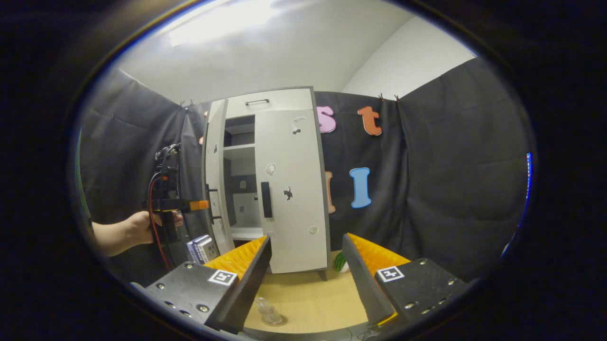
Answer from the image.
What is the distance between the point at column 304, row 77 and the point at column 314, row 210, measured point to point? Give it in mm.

I'd say 2595 millimeters.

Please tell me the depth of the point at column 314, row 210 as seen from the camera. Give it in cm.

59.1 centimeters, roughly.

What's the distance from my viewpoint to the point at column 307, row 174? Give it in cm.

About 60.4 centimeters.

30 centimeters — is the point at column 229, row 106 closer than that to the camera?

no

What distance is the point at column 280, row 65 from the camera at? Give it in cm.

Somewhere near 173.6 centimeters.

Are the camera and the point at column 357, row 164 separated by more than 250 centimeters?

no

